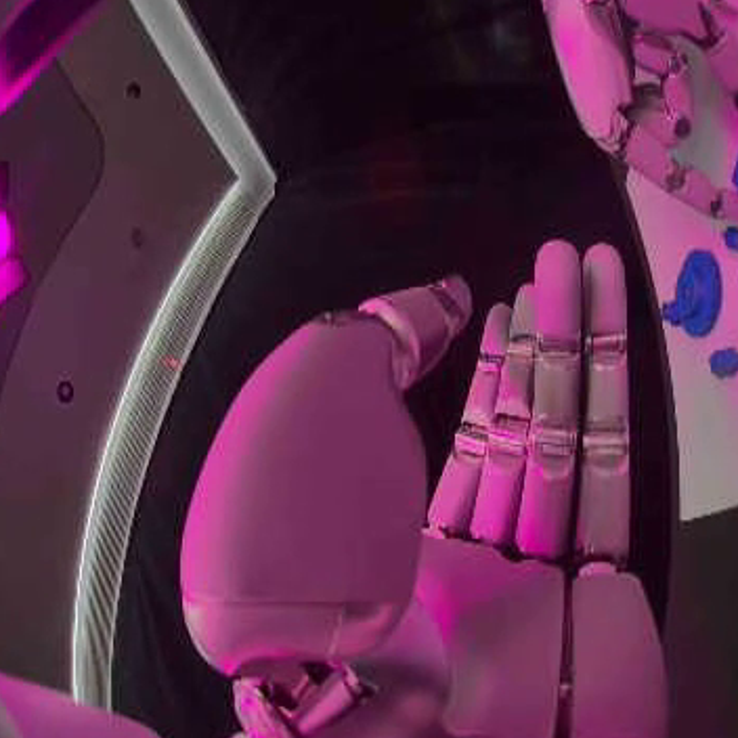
### When you look at this photo, can you tell me which of the two, the point at column 196, row 237 or the point at column 233, row 170, is positioned farther away from the camera that took it?
The point at column 233, row 170.

### Give the depth of the point at column 252, row 131 relative to the camera.
Approximately 1.86 metres.

### Quick one: the point at column 233, row 214 or the point at column 187, row 321, which is farther out from the camera?
The point at column 233, row 214.

### Could you estimate how far the point at column 240, row 208 is from the camera?
Approximately 1.72 metres.

### Let me know the depth of the point at column 196, row 261.
Approximately 1.41 metres.

### How far apart are the point at column 233, row 214 and the point at column 187, row 321 in real space, point to point?
Approximately 0.71 metres.

